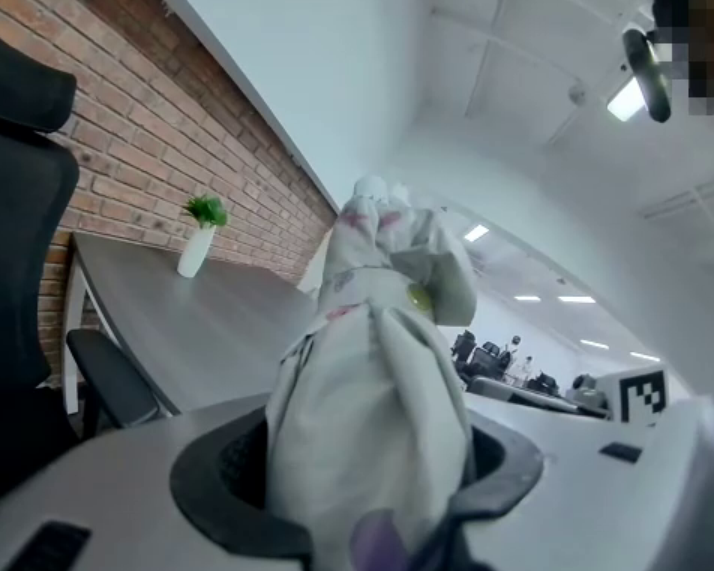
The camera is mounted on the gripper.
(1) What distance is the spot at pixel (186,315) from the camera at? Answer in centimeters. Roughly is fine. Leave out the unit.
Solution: 50
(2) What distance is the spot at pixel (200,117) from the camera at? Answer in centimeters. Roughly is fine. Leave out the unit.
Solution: 60
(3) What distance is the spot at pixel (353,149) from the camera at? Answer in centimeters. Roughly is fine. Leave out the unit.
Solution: 144
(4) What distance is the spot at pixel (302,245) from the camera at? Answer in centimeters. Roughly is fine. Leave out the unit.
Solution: 188
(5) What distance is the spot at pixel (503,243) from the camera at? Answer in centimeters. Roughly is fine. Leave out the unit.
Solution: 435
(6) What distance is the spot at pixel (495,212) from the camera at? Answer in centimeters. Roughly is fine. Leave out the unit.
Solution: 200
